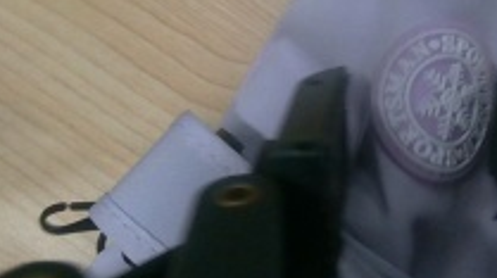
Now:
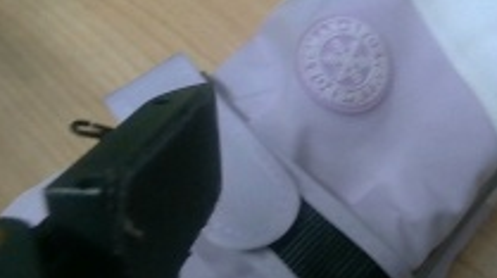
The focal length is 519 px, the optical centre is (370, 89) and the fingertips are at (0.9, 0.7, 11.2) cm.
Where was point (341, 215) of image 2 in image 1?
out of view
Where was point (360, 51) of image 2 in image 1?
[463, 78]
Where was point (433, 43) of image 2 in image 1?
out of view
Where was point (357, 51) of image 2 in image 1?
[460, 79]
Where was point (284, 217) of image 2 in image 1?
out of view
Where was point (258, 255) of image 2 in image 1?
out of view
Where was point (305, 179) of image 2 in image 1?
out of view
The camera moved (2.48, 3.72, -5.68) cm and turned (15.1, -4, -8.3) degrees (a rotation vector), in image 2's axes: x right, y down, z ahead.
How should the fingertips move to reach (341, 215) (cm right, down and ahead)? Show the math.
Same point in image 1: out of view, so can't triangulate
Depth by eye ≈ 12.8 cm
Right of the camera = (x - centre x) × depth / focal length = (341 - 370) × 12.8 / 519 = -0.7 cm
Down from the camera = (y - centre y) × depth / focal length = (215 - 89) × 12.8 / 519 = 3.1 cm
From the fingertips = (right, down, depth) - fingertips = (-0.7, 3.1, 12.8) - (0.9, 0.7, 11.2) = (-1.6, 2.4, 1.6) cm
Between the fingers? no
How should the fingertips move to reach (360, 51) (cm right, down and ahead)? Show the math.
Same point in image 1: (463, 78)
Lens distortion: small
With the camera's turn undone = (463, 78) rotated by (-15.1, 4, 8.3) degrees = (495, 235)
Shift in y = 235 - 51 = 184 px
Pixels from centre = 235 - 89 = 146 px
Depth = (focal length × move down - pixels from centre × move ahead) / shift = (519 × 3.72 - 146 × (-5.68)) / 184 = (1930.68 - (-829.28)) / 184 = 2759.96 / 184 = 15.0 cm
Right of the camera = (x - centre x) × depth / focal length = (360 - 370) × 15.0 / 519 = -0.3 cm
Down from the camera = (y - centre y) × depth / focal length = (51 - 89) × 15.0 / 519 = -1.1 cm
From the fingertips = (right, down, depth) - fingertips = (-0.3, -1.1, 15.0) - (0.9, 0.7, 11.2) = (-1.2, -1.8, 3.8) cm
Between the fingers? no
